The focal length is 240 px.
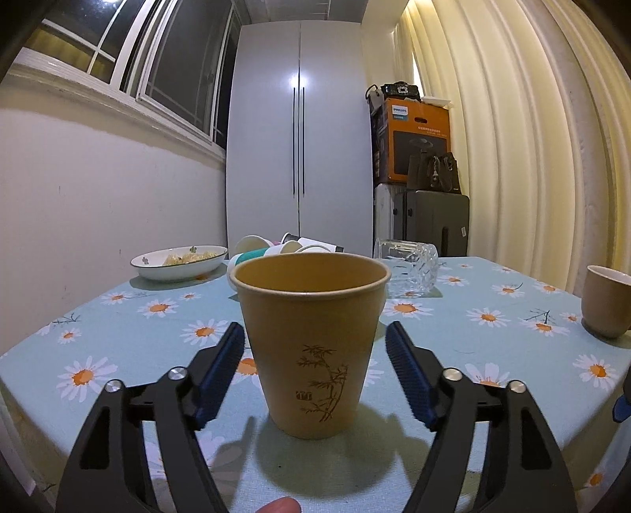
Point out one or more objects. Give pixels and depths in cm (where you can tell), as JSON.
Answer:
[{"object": "glass tumbler", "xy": [406, 266]}, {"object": "daisy tablecloth", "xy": [492, 336], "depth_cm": 18.6}, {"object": "tan paper cup", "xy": [311, 339], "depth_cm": 8.2}, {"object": "beige mug", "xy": [605, 306]}]

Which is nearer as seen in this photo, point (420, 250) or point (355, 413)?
point (355, 413)

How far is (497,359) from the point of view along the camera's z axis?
150mm

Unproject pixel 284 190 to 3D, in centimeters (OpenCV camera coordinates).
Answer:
(-21.0, -49.1, 154.9)

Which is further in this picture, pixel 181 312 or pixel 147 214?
pixel 147 214

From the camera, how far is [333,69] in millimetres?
1350

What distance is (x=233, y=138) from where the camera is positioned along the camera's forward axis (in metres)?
1.450

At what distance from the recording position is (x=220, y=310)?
267 mm

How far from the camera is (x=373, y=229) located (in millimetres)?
1644

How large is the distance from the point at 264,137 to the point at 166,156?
2.640 ft

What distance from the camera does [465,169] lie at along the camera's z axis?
1.110m

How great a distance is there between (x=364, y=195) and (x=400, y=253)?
52.83 inches

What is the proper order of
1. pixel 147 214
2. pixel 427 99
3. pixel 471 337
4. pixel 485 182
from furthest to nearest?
pixel 427 99 → pixel 485 182 → pixel 147 214 → pixel 471 337

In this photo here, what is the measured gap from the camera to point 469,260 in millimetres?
508

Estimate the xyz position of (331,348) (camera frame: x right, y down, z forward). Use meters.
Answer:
(0.005, 0.030, 0.084)

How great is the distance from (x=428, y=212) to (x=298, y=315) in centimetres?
120.3

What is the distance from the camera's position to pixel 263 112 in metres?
1.417

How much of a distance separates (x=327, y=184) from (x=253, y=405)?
1.555 metres
